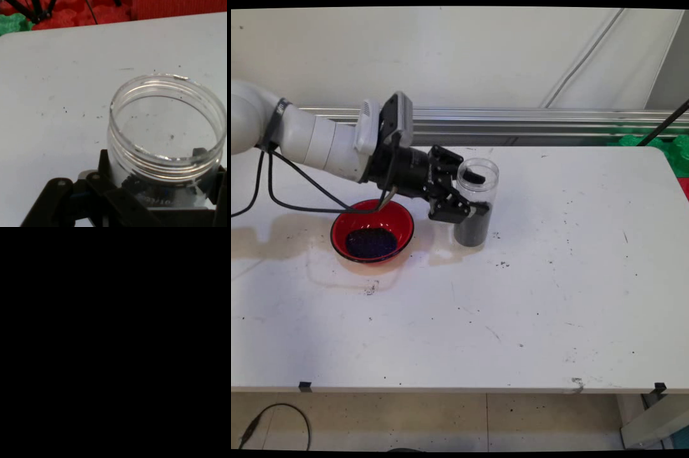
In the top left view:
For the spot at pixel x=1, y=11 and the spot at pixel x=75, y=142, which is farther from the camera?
the spot at pixel x=1, y=11
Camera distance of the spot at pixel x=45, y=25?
78.7 centimetres
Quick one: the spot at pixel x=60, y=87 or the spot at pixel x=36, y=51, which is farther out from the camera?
the spot at pixel x=36, y=51
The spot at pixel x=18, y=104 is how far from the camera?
48.8 centimetres
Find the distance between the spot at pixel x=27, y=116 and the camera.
46.3 centimetres
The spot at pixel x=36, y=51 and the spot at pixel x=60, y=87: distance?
14.0 centimetres
